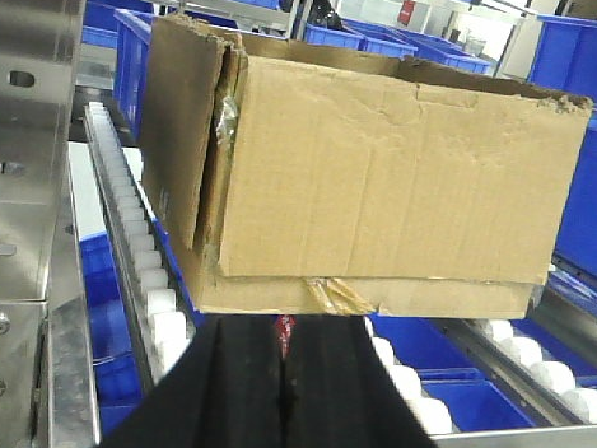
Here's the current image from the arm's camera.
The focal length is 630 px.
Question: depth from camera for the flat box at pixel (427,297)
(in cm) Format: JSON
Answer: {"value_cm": 52.4}

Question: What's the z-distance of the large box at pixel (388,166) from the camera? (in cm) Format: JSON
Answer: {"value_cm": 45.5}

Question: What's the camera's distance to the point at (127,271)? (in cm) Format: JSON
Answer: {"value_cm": 51.9}

